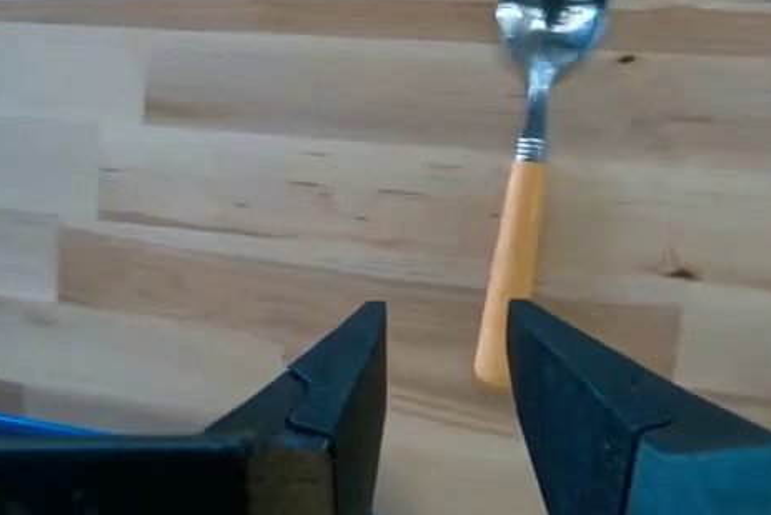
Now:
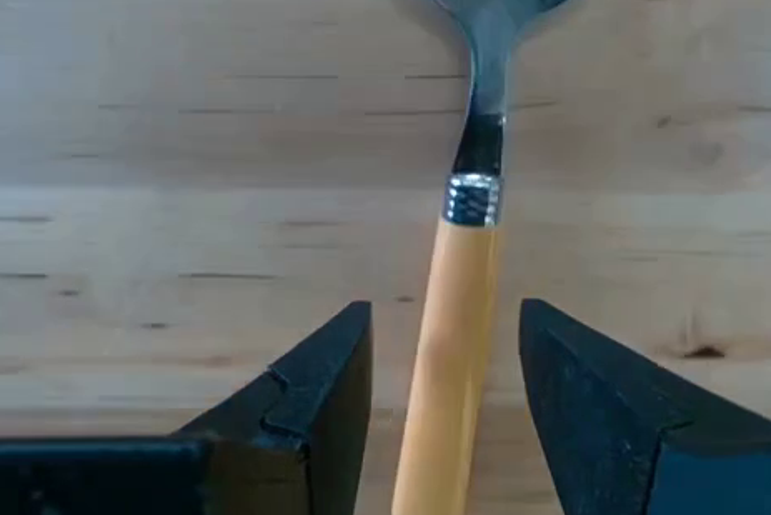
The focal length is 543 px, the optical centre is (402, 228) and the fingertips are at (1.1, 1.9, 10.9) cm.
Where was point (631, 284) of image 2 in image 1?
[624, 218]
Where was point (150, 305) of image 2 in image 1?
[362, 206]
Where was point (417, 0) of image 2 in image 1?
[507, 62]
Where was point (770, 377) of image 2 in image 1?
[735, 299]
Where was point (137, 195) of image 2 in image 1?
[366, 145]
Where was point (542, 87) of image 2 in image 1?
[568, 103]
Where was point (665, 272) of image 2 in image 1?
[645, 212]
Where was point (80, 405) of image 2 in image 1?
[312, 264]
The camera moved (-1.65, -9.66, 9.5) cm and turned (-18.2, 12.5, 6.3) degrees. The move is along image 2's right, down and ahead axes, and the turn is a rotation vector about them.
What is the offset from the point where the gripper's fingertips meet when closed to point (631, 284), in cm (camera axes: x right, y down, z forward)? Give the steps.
Same point in image 1: (624, 218)
Lens distortion: small
With the camera's turn undone = (624, 218) rotated by (18.2, -12.5, -6.3) degrees = (492, 26)
Disparity in y = 26 − 284 = -258 px
Pixels from centre = 26 − 228 = -202 px
Depth = (focal length × move down − pixels from centre × move ahead) ÷ disparity = (543 × (-9.66) − (-202) × 9.5) ÷ (-258) = (-5245.38 − (-1919)) ÷ (-258) = -3326.38 ÷ (-258) = 12.9 cm
Right of the camera = (x − centre x) × depth ÷ focal length = (631 − 402) × 12.9 ÷ 543 = 5.4 cm
Down from the camera = (y − centre y) × depth ÷ focal length = (284 − 228) × 12.9 ÷ 543 = 1.3 cm
From the fingertips = (right, down, depth) − fingertips = (5.4, 1.3, 12.9) − (1.1, 1.9, 10.9) = (4.3, -0.6, 2.0) cm
Between the fingers? no
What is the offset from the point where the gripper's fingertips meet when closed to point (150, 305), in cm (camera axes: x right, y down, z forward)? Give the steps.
Same point in image 1: (362, 206)
Lens distortion: small
With the camera's turn undone = (362, 206) rotated by (18.2, -12.5, -6.3) degrees = (218, 32)
Disparity in y = 32 − 305 = -273 px
Pixels from centre = 32 − 228 = -196 px
Depth = (focal length × move down − pixels from centre × move ahead) ÷ disparity = (543 × (-9.66) − (-196) × 9.5) ÷ (-273) = (-5245.38 − (-1862)) ÷ (-273) = -3383.38 ÷ (-273) = 12.4 cm
Right of the camera = (x − centre x) × depth ÷ focal length = (150 − 402) × 12.4 ÷ 543 = -5.8 cm
Down from the camera = (y − centre y) × depth ÷ focal length = (305 − 228) × 12.4 ÷ 543 = 1.8 cm
From the fingertips = (right, down, depth) − fingertips = (-5.8, 1.8, 12.4) − (1.1, 1.9, 10.9) = (-6.9, -0.1, 1.5) cm
Between the fingers? no
